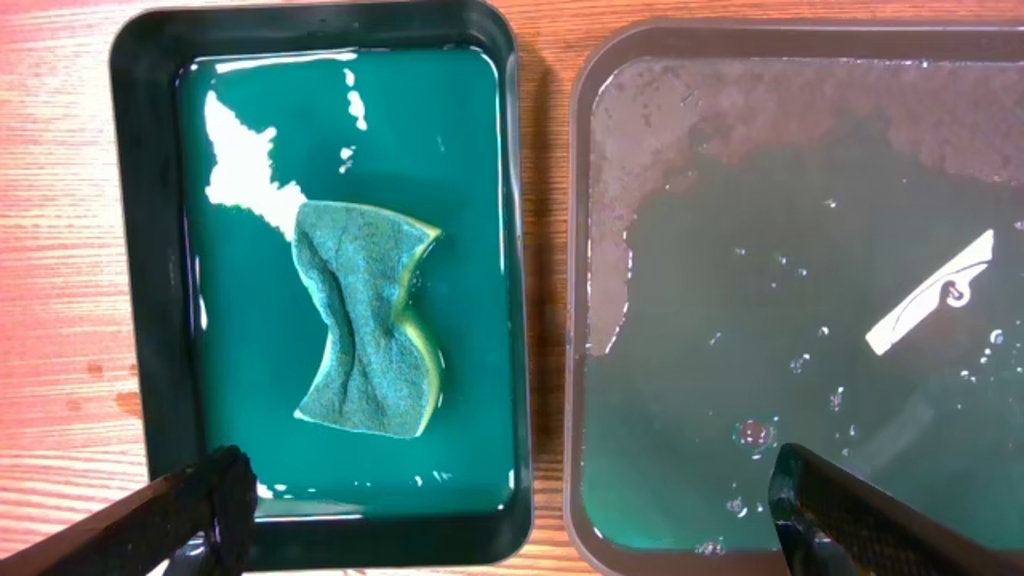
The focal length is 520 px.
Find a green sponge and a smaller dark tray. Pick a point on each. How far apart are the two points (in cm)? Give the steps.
Green sponge: pixel (360, 245), depth ~ 24.7 cm
Smaller dark tray: pixel (168, 37), depth ~ 24.4 cm
Difference in the image plane ~ 13.5 cm
Depth difference = 24.7 - 24.4 = 0.3 cm
Distance = sqrt(difference in the image plane**2 + depth difference**2) = sqrt(13.5**2 + 0.3**2) = 13.5 cm
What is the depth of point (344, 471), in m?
0.288
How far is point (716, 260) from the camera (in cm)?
28.1
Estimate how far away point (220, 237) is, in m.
0.277
